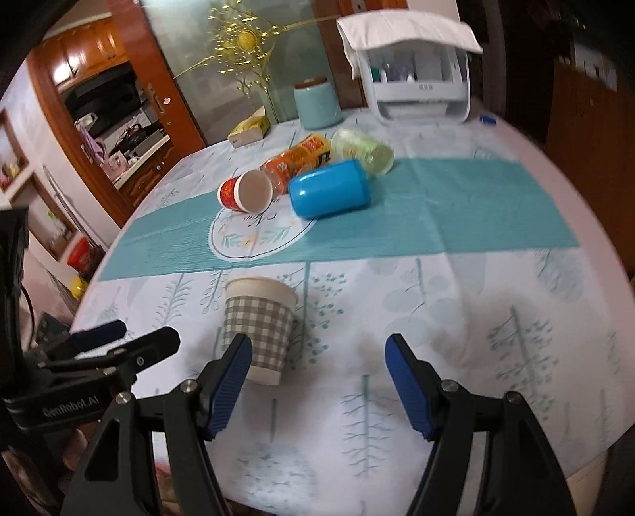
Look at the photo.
Estimate the distance from the camera to the surface at <256, 293>. In cm, please.
It's about 19.5 cm away.
which is nearer, the surface at <444, 165> or the surface at <220, 418>
Closer: the surface at <220, 418>
Determine whether the surface at <118, 187> is positioned farther from the camera than the surface at <172, 214>. Yes or no?
yes
Roughly how far is the surface at <444, 165> from the surface at <172, 214> in the actual scene? In cm, please.
approx 57.3 cm
Camera-to-surface at <267, 170> range? In cm, please.
Around 35.3 cm.
what depth is the surface at <342, 286> at
In cm, please.
About 25.6 cm.
How far apart are the surface at <118, 187> and the surface at <256, 293> in real space, point to point? In cm, please.
Approximately 152.0 cm.
Find the real distance, not the image one, between the surface at <220, 418> and the surface at <267, 170>. In cm, please.
I'd say 35.7 cm.
